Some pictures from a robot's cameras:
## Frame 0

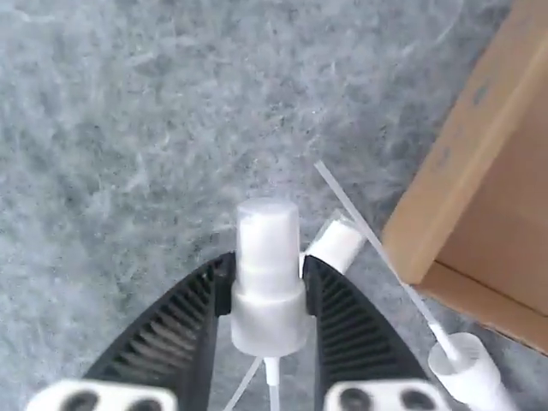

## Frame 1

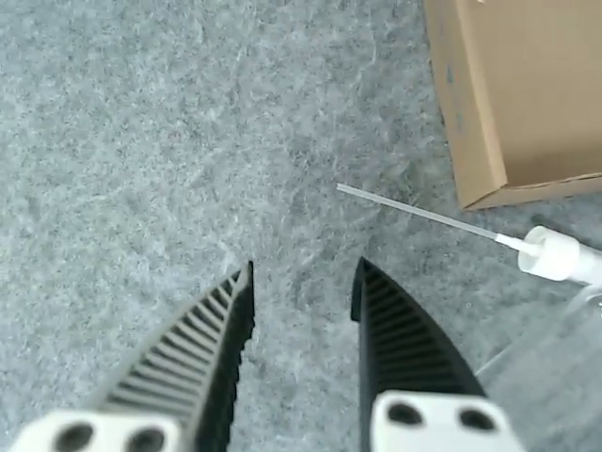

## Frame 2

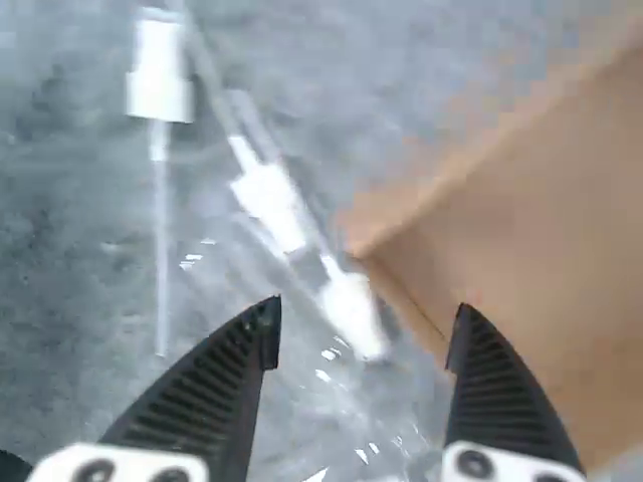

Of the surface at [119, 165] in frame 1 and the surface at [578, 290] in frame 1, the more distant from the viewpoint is the surface at [119, 165] in frame 1.
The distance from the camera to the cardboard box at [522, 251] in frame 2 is 22 cm.
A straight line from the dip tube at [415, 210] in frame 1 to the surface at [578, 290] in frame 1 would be 9 cm long.
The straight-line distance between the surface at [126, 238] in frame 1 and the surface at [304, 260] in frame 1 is 10 cm.
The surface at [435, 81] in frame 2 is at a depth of 20 cm.
